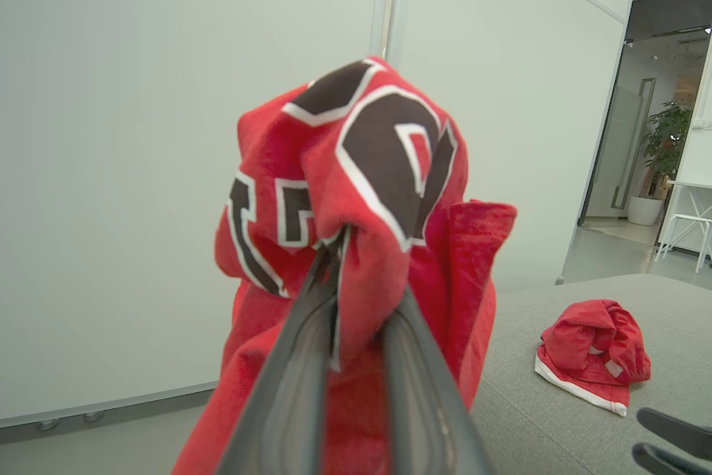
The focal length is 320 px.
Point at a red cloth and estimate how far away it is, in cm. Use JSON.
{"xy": [592, 353], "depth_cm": 47.8}
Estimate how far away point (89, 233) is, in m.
0.588
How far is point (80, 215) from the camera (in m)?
0.573
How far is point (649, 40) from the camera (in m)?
3.747
